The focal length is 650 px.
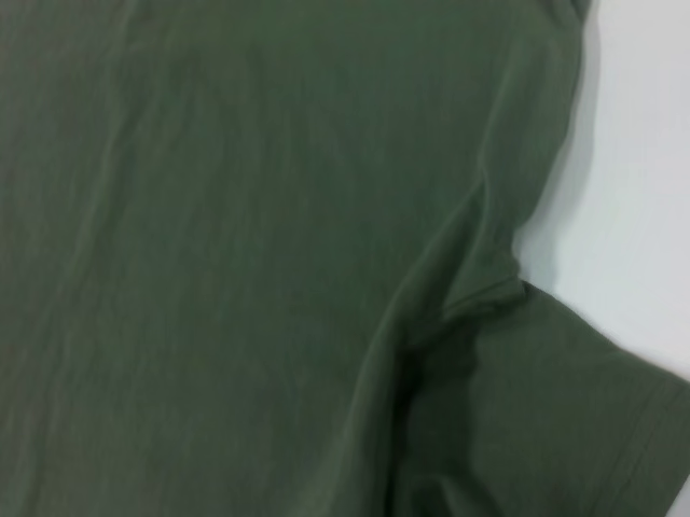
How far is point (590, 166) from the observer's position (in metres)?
0.26

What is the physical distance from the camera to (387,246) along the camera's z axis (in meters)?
0.28

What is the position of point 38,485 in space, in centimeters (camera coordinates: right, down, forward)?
(-13.6, 9.8, 28.6)

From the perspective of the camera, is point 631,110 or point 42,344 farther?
point 42,344

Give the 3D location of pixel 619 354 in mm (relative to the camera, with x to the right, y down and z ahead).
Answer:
(91, 32, 223)

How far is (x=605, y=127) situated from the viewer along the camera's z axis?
0.26 meters

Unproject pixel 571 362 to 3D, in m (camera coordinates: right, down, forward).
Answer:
(0.077, 0.036, 0.229)

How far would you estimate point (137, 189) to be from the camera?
35.4 centimetres

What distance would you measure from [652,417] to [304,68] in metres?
0.24

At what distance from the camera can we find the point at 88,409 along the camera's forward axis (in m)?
0.29

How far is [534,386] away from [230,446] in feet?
0.39

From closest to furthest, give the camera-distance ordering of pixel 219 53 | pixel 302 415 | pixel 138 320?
pixel 302 415 → pixel 138 320 → pixel 219 53

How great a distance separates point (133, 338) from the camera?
1.005ft

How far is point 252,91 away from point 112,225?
104 millimetres

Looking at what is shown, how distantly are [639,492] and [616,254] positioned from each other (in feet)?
0.27

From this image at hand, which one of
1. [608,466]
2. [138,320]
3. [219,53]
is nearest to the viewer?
[608,466]

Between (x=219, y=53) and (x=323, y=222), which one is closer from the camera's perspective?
(x=323, y=222)

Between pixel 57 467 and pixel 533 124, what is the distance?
251 millimetres

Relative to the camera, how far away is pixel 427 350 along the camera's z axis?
25.0 cm

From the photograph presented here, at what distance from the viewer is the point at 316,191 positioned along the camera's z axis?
11.98 inches

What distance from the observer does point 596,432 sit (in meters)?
0.21

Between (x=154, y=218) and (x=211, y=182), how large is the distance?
3.5 cm

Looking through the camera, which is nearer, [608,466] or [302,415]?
[608,466]
